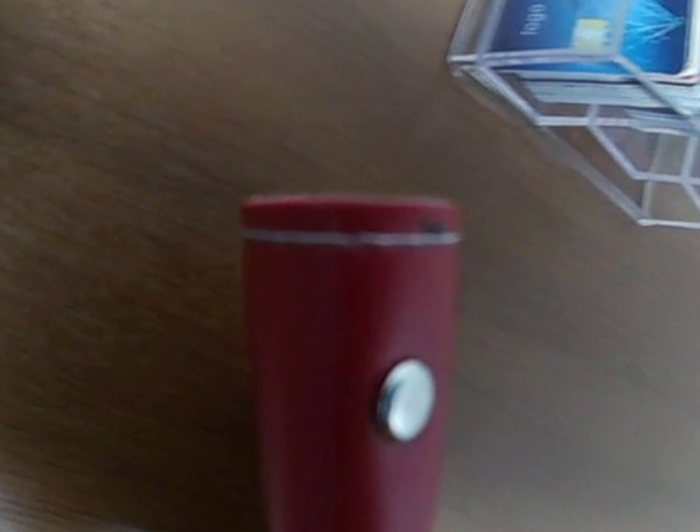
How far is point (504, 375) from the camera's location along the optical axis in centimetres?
17.5

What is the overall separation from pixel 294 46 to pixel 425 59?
3.8cm

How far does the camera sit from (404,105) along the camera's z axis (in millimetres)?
159

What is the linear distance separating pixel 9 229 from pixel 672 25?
16.7 cm

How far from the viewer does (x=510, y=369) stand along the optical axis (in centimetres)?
17.6

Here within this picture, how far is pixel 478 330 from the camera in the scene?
0.170 meters

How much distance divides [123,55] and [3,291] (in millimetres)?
57

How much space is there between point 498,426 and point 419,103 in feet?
0.309

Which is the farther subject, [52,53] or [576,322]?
[576,322]

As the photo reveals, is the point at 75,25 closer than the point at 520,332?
Yes

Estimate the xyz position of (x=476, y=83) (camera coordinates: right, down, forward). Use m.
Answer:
(0.036, -0.052, 0.170)

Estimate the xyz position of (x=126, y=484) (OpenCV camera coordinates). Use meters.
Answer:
(-0.050, 0.048, 0.126)

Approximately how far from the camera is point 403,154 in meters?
0.159

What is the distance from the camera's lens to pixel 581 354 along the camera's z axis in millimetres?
190

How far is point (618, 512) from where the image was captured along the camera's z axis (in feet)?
0.666

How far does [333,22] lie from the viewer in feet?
0.491

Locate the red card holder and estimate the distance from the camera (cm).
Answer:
(355, 432), 5.5 cm

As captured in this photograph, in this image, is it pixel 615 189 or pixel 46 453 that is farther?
pixel 615 189
